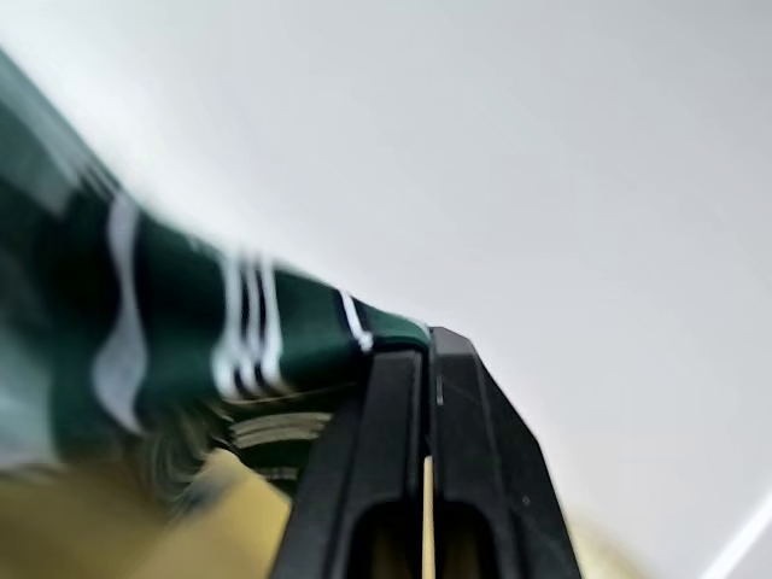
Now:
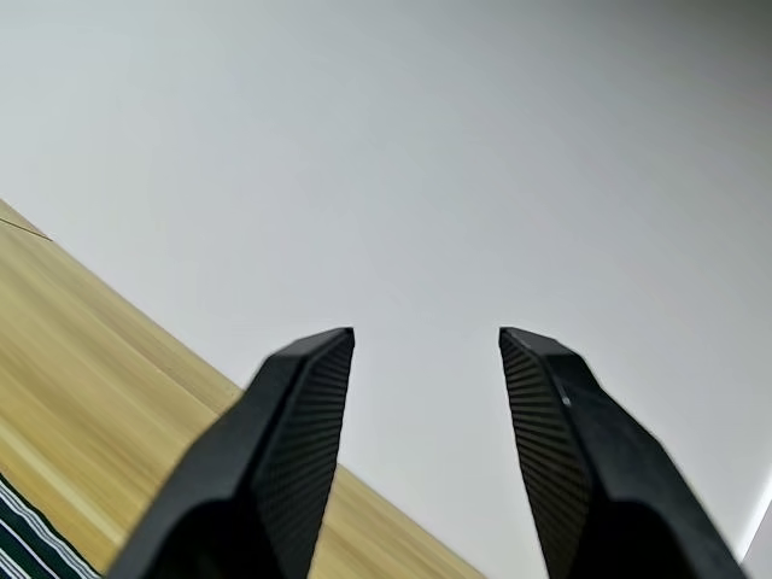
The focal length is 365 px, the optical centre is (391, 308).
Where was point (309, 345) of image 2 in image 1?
on the gripper
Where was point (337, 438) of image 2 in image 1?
on the gripper
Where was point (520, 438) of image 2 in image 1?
on the gripper
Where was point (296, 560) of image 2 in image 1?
on the gripper
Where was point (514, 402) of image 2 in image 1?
on the gripper
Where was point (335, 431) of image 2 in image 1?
on the gripper
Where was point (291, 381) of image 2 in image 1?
on the gripper
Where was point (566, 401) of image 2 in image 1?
on the gripper
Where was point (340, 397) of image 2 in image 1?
on the gripper
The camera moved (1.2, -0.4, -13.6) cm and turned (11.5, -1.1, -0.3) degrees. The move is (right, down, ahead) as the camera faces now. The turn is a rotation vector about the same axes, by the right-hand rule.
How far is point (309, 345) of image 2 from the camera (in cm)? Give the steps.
In image 1: it moves with the camera, so can't triangulate
Depth ~ 7.9 cm
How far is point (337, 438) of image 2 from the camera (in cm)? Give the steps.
In image 1: it moves with the camera, so can't triangulate
Depth ~ 8.7 cm
